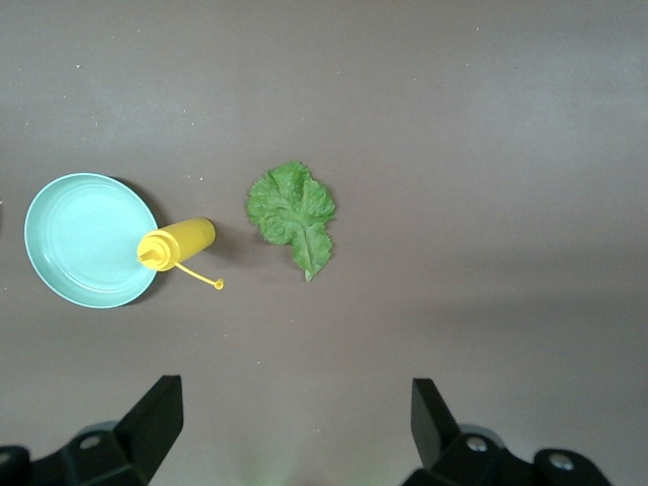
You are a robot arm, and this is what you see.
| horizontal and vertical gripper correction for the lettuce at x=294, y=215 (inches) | 1.2 left; 2.2 up |
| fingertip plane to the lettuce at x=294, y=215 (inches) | 15.9 |
